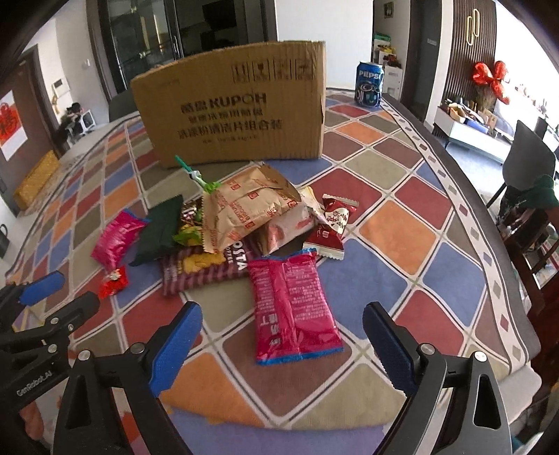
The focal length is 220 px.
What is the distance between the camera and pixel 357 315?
142mm

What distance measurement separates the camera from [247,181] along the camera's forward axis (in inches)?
6.58

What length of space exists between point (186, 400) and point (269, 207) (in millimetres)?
153

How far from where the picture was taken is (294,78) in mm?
169

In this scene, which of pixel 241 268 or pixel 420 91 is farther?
pixel 420 91

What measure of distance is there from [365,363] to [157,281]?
0.181 meters

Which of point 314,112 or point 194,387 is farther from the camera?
point 314,112

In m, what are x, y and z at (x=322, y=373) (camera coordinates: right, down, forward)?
(0.026, 0.085, 0.118)

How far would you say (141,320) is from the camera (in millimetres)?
148

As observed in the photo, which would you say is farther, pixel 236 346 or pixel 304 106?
pixel 304 106

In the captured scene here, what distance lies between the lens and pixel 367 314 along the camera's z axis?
0.332 feet

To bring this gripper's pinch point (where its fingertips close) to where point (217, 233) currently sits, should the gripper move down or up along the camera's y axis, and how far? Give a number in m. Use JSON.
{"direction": "up", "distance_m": 0.042}

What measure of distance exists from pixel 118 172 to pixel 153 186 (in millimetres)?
144

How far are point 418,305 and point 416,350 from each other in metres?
0.095

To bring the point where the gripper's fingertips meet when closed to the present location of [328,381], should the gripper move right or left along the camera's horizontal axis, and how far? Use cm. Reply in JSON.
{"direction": "right", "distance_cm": 2.8}

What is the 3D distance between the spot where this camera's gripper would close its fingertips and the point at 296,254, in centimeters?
4.6

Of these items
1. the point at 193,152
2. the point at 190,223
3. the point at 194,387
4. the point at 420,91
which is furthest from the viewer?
the point at 420,91

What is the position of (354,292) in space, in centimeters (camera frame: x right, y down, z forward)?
(5.5, 3.9, 15.6)

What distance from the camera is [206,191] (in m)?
0.205

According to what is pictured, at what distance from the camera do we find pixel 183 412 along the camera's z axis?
0.102 meters

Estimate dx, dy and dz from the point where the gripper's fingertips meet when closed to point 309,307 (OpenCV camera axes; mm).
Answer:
(17, 7, 8)

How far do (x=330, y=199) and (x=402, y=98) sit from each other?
3627mm

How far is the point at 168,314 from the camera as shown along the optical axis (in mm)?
152

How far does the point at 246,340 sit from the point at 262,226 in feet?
0.298

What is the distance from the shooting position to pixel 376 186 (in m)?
0.227

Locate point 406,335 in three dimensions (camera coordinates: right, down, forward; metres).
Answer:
(0.052, 0.039, 0.073)

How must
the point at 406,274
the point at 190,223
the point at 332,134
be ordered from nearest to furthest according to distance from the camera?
the point at 406,274
the point at 190,223
the point at 332,134
